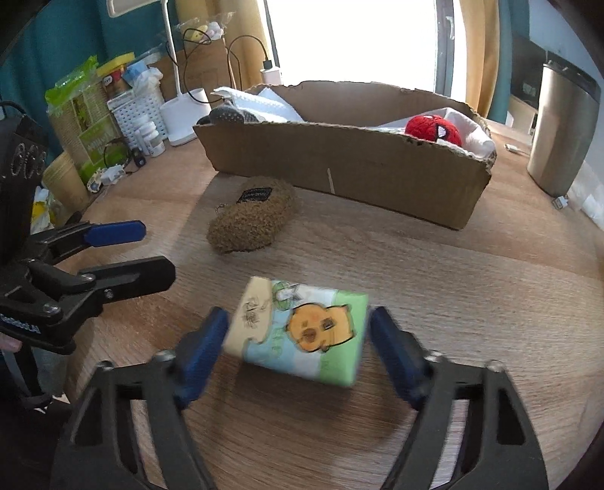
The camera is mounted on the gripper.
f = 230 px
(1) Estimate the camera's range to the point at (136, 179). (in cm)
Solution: 28.9 centimeters
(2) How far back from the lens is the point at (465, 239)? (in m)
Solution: 0.141 meters
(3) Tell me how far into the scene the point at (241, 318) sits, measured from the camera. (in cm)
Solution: 10.8 centimeters
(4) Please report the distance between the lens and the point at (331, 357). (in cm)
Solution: 8.9 centimeters
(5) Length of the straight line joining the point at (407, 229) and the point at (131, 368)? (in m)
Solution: 0.180 meters
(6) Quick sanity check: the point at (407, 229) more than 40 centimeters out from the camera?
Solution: No
